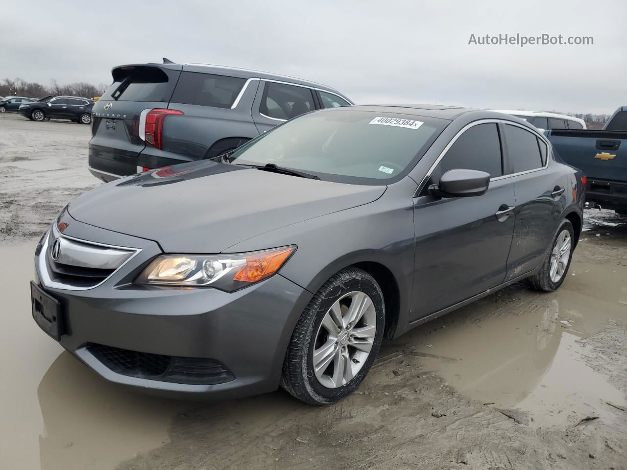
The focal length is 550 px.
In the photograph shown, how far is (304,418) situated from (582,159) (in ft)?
20.7

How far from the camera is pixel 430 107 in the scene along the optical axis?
402cm

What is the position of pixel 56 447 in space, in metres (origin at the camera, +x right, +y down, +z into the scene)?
(-1.11, 0.92, 2.37)

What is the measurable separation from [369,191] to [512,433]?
1425 millimetres

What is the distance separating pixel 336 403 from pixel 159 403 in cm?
91

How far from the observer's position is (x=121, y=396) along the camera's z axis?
2.79 metres

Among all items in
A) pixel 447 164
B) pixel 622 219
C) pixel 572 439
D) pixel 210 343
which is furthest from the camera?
pixel 622 219

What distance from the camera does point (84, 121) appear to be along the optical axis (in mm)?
30812

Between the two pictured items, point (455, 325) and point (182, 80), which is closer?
point (455, 325)

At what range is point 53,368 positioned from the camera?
3006mm

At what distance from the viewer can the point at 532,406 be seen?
2982 millimetres

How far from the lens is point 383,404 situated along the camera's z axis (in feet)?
9.46

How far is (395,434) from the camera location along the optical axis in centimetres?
262

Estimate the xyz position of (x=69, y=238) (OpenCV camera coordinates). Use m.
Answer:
(-1.14, 0.02, 2.56)

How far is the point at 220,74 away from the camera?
5.93 metres

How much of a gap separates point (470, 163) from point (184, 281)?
2.17 m

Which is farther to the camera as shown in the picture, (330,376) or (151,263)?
(330,376)

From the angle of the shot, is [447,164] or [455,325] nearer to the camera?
[447,164]

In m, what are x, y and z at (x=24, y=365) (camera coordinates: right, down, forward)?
(-1.60, 0.72, 3.02)

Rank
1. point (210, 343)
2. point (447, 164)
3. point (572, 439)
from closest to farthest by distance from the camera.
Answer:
1. point (210, 343)
2. point (572, 439)
3. point (447, 164)

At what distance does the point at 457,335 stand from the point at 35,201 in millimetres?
6031

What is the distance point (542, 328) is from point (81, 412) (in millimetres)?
3236

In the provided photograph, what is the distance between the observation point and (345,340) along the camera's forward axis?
9.18 ft
